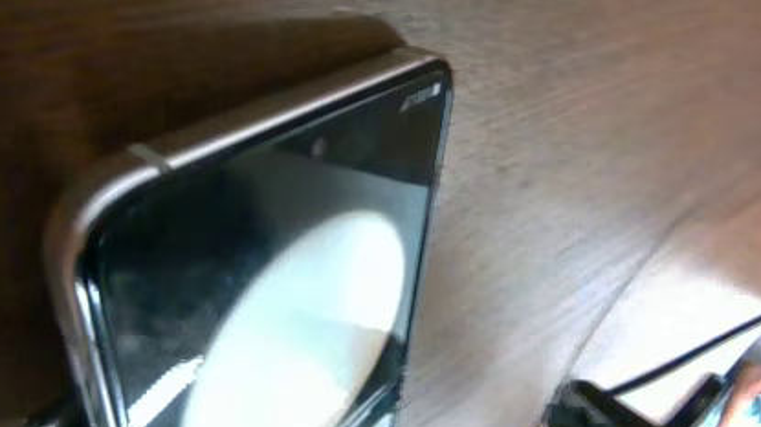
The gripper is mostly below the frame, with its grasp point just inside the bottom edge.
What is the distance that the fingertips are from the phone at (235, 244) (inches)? about 1.4 in
